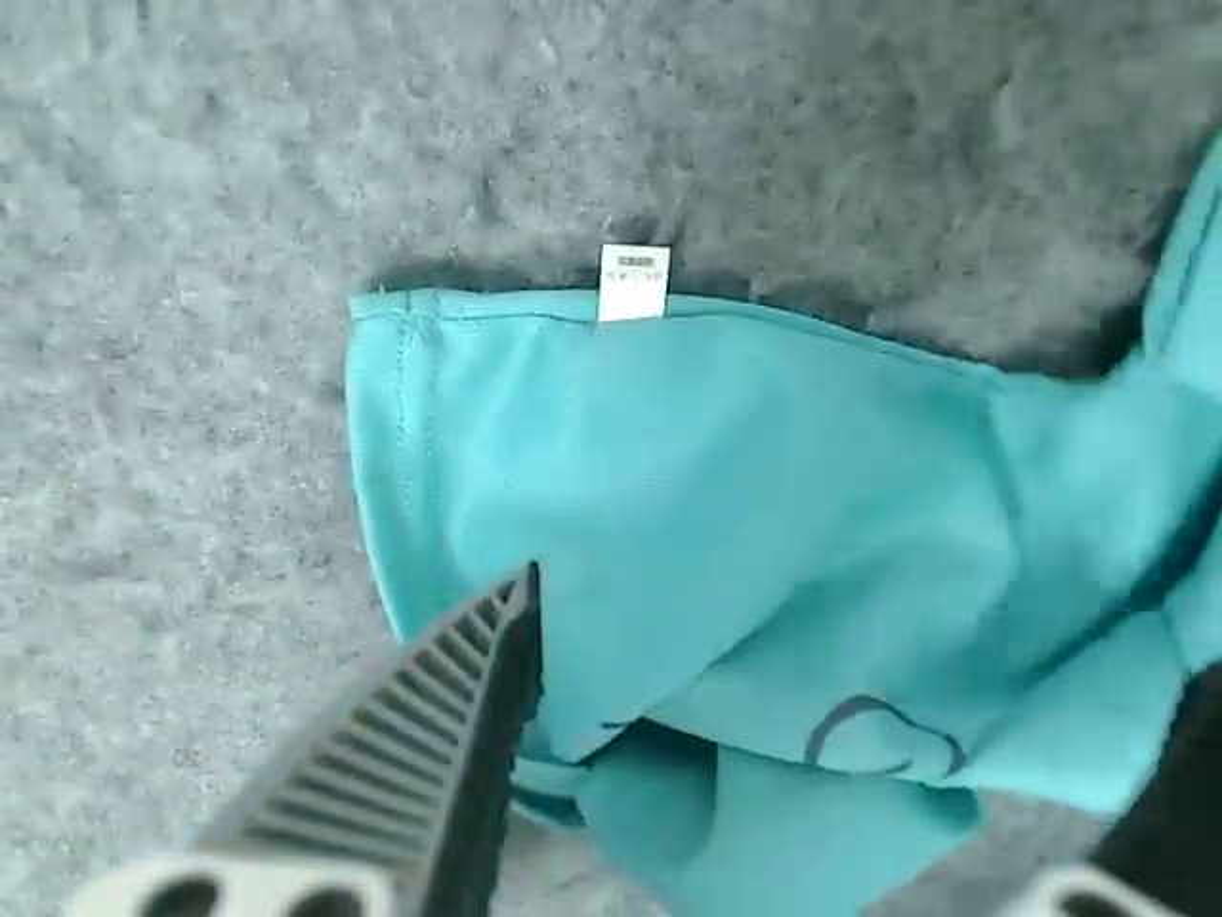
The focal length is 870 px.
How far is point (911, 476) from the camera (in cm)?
18.1
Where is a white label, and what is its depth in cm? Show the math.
Pixel: (634, 281)
Edge pixels: (633, 245), (633, 318)
Size in the image = 318 - 245 = 73 px
Physical size: about 1.4 cm
Distance = focal length * physical size / size in the image = 870 * 1.4 / 73 = 16.7 cm
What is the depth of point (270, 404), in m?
0.180
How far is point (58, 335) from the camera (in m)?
0.176
